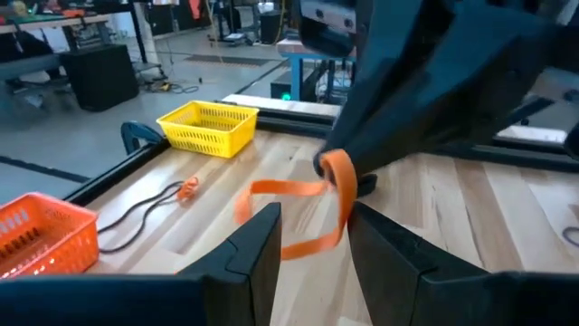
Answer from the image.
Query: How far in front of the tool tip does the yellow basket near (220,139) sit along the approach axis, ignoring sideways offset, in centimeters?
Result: I'd say 37.2 centimeters.
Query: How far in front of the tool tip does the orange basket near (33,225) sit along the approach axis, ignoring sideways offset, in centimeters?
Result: I'd say 19.3 centimeters.
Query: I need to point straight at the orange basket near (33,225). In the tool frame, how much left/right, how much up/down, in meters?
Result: Shift 0.309 meters left and 0.125 meters down.
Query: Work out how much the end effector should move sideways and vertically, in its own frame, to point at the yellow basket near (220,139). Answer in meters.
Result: Go 0.129 meters left and 0.068 meters down.
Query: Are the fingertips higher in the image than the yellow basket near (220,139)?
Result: No.
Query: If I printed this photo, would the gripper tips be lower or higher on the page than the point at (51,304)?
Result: In the photo, the gripper tips appear higher than the point at (51,304).
